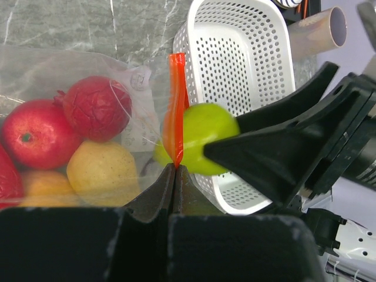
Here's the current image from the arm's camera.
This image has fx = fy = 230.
### Distance of the spot at pixel (233, 12) from the lens (cm)? Leave out the unit.
40.0

### Distance of the bumpy red ball near (97, 106) from camera < 50 cm? Answer yes or no.
Yes

### how far the orange ball near (41, 185) from the smooth red ball near (35, 138)
In cm, please. Leave out the unit.
4.8

